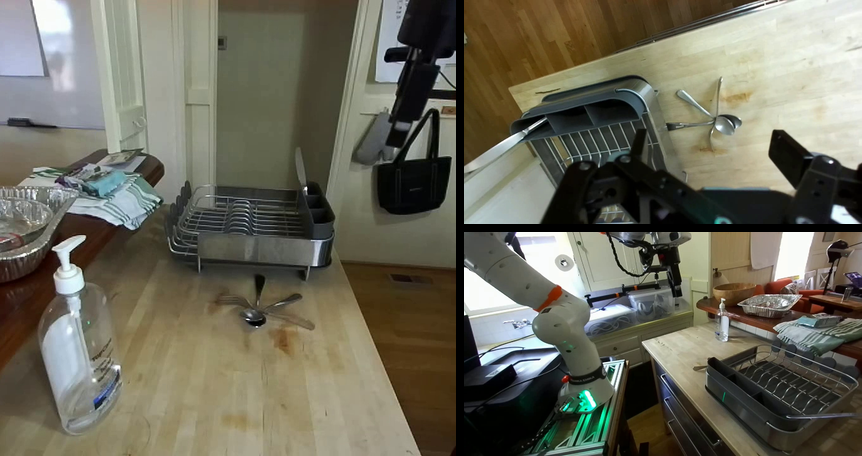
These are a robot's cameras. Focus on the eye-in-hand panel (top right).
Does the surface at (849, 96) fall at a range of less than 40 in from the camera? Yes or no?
yes
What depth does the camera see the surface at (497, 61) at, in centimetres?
The surface at (497, 61) sits about 172.0 cm away.
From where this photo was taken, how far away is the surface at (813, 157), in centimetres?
Depth: 11.9 cm.
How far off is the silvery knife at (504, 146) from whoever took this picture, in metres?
Its depth is about 0.488 m.
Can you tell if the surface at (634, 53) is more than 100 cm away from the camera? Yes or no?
no
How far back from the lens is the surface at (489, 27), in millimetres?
It's about 1615 mm away.
